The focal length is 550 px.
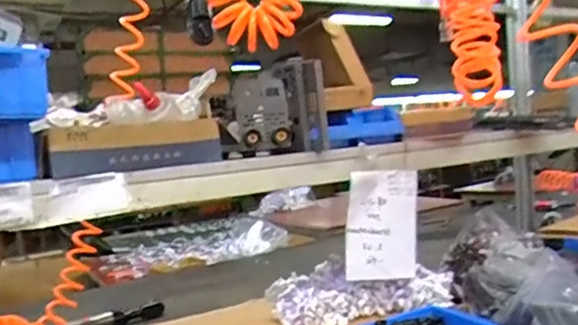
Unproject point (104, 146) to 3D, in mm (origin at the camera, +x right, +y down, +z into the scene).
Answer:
(-265, -22, 816)

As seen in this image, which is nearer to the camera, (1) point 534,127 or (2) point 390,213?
(2) point 390,213

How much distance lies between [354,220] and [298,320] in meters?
0.220

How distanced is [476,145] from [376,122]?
1.085ft

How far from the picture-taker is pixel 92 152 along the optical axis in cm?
80.9

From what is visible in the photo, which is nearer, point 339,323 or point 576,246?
point 339,323

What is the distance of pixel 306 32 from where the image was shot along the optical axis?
1203 mm

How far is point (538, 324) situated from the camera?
875 millimetres

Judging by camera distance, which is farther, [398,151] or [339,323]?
[398,151]

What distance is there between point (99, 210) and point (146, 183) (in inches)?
3.14

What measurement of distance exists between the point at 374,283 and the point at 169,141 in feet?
1.709

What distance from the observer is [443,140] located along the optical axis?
1.285 meters

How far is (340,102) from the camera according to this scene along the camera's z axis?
116.8 centimetres

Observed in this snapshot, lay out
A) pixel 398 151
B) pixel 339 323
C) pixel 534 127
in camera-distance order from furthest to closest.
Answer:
pixel 534 127
pixel 398 151
pixel 339 323

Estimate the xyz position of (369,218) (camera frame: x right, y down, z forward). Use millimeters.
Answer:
(162, 113, 1083)

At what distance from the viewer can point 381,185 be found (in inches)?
42.79

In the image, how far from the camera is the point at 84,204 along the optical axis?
79.0 cm

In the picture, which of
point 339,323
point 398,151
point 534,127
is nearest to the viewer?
point 339,323

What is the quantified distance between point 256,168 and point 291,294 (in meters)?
0.298

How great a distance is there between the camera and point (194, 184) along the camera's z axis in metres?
0.896

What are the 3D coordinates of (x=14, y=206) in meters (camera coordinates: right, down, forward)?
(-0.362, 0.060, 0.743)

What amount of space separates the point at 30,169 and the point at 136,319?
0.683m

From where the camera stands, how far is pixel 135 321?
132.7cm
